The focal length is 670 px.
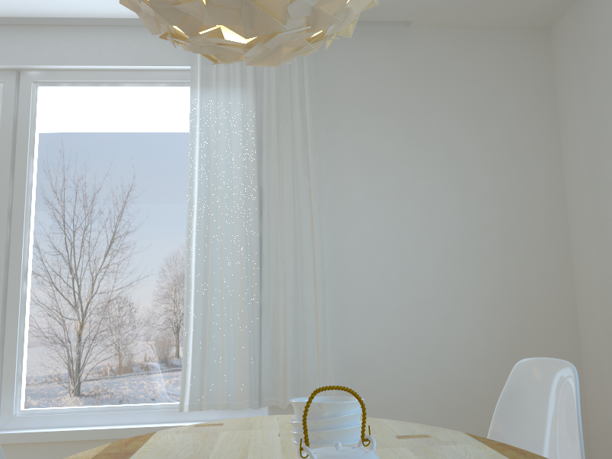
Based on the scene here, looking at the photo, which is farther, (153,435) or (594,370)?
(594,370)

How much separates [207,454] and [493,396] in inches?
90.7

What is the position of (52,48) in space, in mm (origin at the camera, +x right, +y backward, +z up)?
(-1402, -3734, 1005)

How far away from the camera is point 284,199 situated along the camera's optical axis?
3.62 metres

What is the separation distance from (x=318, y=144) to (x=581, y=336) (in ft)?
5.83

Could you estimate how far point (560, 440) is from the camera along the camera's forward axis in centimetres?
205

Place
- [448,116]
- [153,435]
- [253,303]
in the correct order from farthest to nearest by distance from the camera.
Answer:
[448,116]
[253,303]
[153,435]

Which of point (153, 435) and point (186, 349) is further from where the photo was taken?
point (186, 349)

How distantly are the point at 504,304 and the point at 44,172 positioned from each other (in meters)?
2.62

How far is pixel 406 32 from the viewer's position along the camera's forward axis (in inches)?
152

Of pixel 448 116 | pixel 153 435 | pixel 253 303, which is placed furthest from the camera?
pixel 448 116

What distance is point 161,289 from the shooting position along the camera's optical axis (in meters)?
3.68

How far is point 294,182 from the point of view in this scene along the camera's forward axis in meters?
3.64

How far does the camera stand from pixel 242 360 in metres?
3.44

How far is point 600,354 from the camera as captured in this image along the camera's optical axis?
3453 mm

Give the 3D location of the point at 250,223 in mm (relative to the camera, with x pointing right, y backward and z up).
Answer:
(-290, -3566, 33)

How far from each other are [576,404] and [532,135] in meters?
2.16

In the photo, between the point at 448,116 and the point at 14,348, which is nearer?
the point at 14,348

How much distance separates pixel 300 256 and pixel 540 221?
1.37 meters

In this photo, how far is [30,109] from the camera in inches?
148

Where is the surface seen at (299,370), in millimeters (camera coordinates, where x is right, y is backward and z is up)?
(-32, -3484, -715)

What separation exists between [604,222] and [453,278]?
831 mm

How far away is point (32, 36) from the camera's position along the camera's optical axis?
12.3 ft
